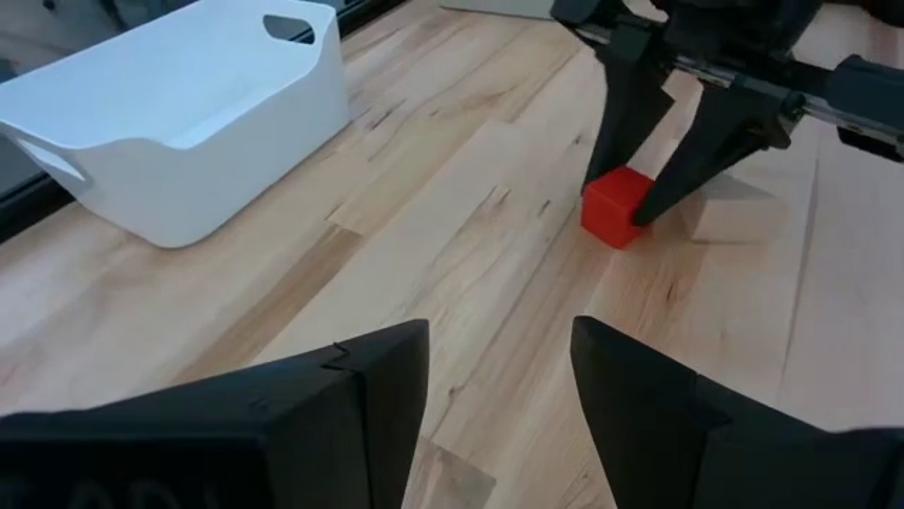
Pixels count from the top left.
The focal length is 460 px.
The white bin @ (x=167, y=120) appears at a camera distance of 36.9 cm.
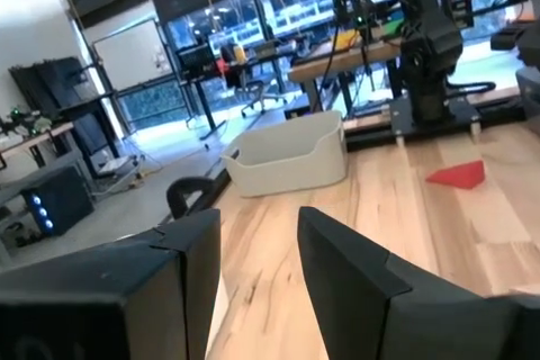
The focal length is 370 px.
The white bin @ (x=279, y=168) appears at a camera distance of 57.2 cm.
